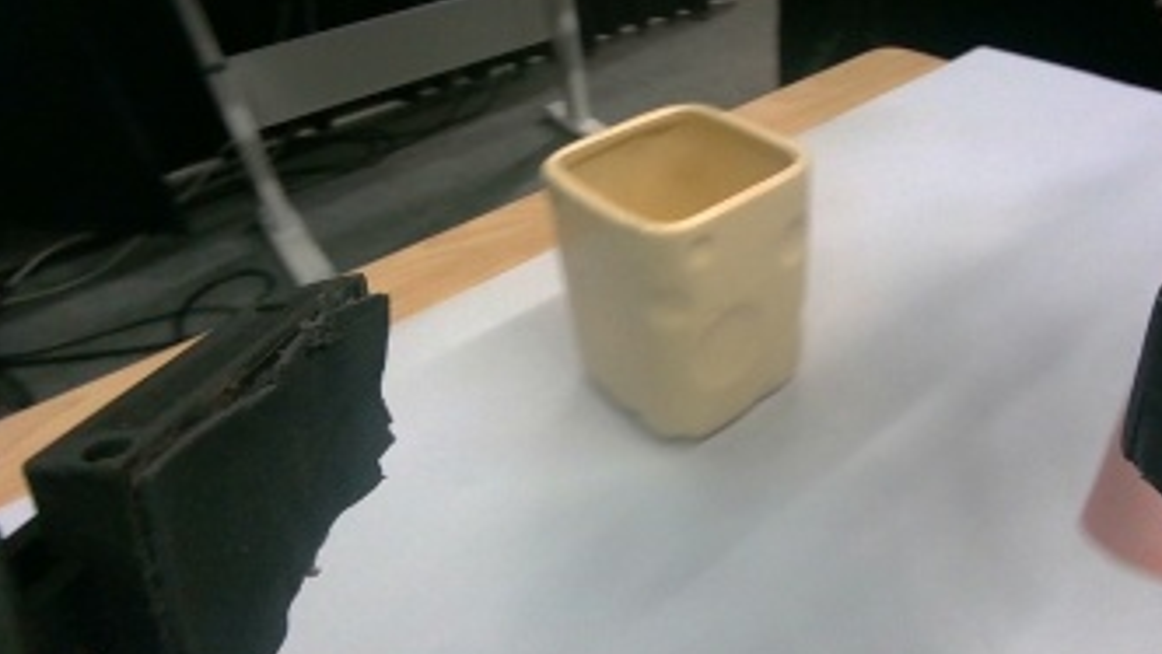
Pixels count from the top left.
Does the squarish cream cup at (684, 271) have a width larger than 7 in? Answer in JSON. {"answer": false}
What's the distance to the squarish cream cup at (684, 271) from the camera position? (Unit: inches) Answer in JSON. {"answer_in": 10.3}
